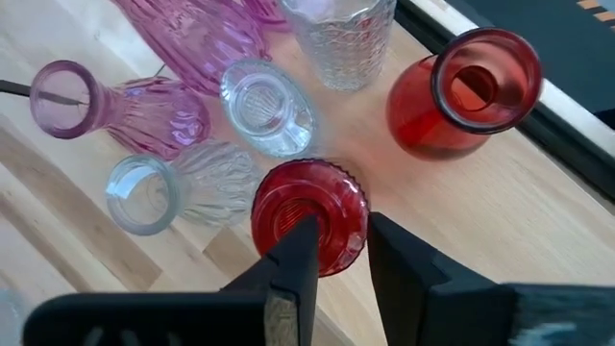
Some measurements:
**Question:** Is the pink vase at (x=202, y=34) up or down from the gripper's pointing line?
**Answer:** up

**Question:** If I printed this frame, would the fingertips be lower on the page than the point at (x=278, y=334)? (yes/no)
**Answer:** No

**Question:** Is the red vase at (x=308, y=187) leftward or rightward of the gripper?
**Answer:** left

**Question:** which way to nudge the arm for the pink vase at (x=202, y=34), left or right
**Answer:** left

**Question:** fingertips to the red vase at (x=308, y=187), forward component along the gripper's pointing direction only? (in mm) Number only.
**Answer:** 13

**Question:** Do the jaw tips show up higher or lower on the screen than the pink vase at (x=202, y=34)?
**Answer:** Lower

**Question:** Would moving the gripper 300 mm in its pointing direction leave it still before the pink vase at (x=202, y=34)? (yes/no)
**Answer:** No

